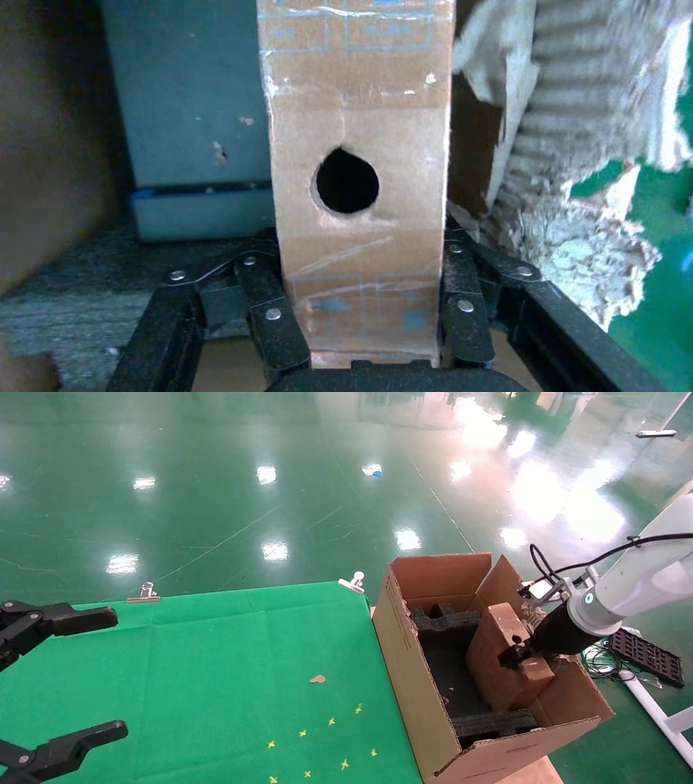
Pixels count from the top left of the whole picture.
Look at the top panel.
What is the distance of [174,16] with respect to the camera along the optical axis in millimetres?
236

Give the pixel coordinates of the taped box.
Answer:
[359,236]

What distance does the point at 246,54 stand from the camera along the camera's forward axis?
247 mm
